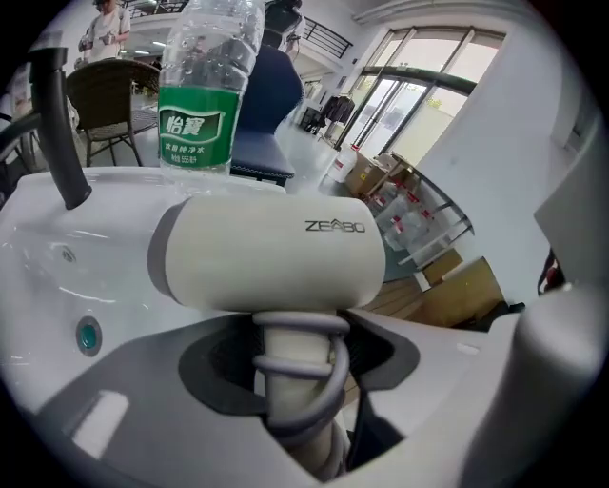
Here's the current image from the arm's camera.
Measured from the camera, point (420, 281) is five feet away.
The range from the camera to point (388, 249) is five feet.
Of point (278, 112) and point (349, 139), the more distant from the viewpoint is point (349, 139).
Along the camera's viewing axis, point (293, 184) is five feet out.
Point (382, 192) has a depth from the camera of five feet.
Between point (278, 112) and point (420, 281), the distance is seven feet.
